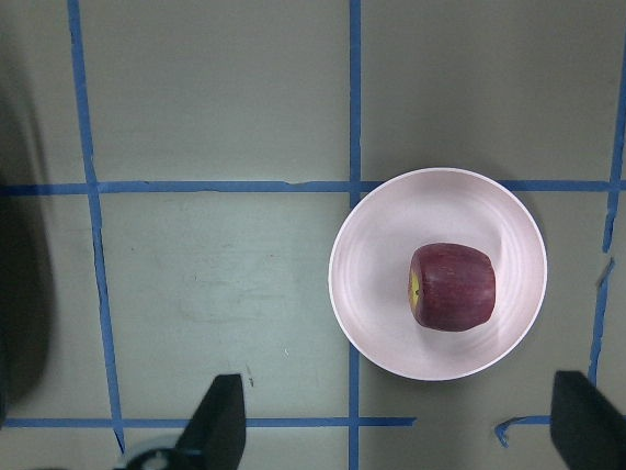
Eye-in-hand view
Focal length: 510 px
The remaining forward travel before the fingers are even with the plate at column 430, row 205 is 0.324 m.
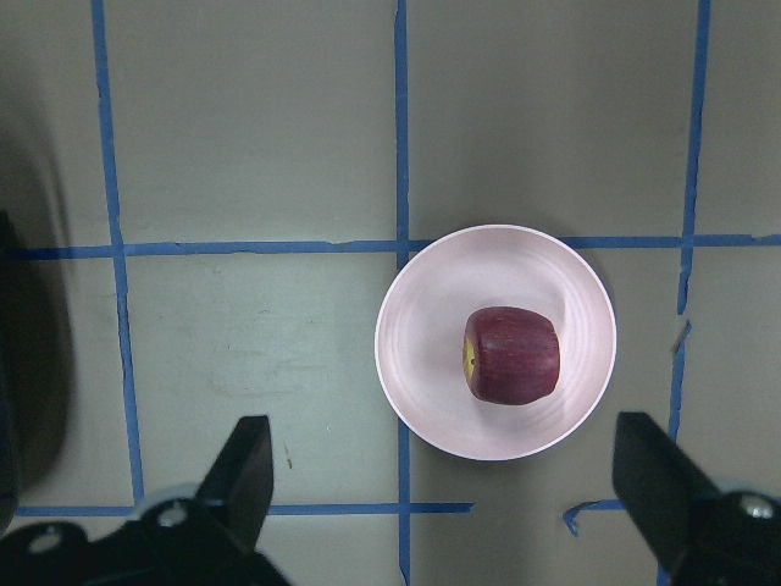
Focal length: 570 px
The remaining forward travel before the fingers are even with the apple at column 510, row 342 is 0.250 m.
